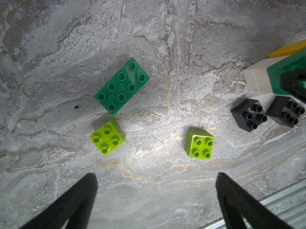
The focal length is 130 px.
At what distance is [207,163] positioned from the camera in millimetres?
205

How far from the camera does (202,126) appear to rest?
19.1 cm

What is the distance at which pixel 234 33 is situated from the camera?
0.167m

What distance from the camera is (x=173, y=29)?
0.526ft

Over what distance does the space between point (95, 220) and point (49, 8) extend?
0.276 metres

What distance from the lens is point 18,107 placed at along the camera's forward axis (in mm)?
165

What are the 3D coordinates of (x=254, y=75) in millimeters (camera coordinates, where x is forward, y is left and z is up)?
(164, -136, 48)

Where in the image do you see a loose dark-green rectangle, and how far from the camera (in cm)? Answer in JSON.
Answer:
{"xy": [122, 86], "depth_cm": 15.1}

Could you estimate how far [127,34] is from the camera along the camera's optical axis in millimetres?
158

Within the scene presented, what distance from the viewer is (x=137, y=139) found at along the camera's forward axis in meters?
0.187

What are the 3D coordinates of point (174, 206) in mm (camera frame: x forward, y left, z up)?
(216, -35, -141)

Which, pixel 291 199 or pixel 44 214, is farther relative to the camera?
pixel 291 199

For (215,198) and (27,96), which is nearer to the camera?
(27,96)

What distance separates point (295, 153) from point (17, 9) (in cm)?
44.0

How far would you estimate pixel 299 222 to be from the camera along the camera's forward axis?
24.4 cm

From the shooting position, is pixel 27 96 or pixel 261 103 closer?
pixel 27 96

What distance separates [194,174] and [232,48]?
0.184 m

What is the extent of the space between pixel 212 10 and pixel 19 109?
272 mm
